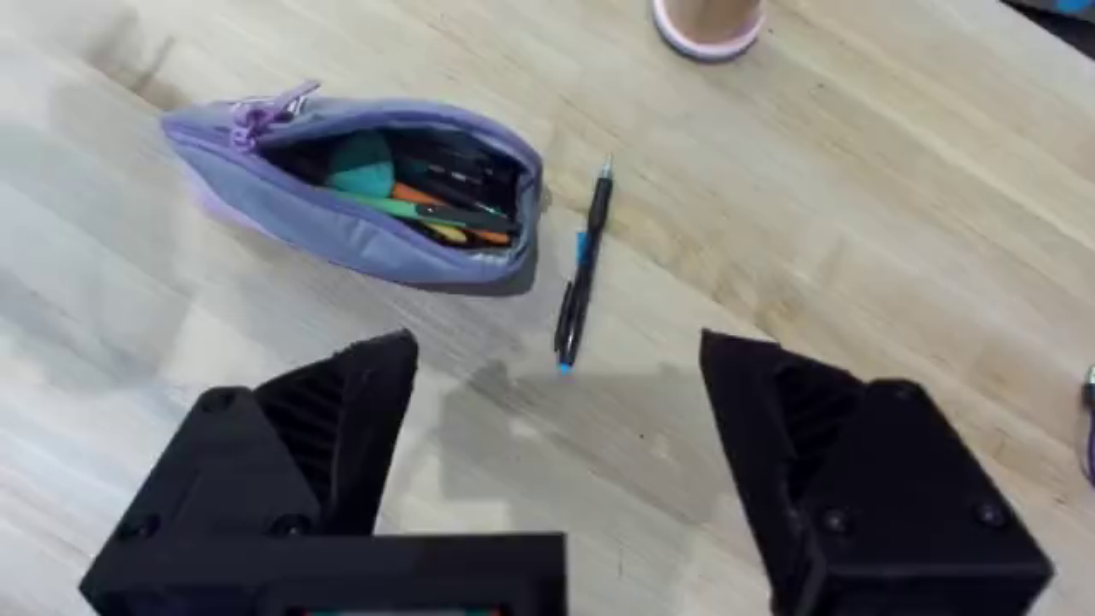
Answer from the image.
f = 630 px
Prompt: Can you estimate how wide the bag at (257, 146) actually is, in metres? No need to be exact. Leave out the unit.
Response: 0.09

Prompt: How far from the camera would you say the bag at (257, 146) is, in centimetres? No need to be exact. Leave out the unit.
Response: 32

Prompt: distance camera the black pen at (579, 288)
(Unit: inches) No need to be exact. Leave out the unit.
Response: 16

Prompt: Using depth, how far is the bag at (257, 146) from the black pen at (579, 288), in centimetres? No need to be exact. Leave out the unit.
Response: 20

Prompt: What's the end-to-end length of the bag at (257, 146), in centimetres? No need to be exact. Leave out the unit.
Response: 20

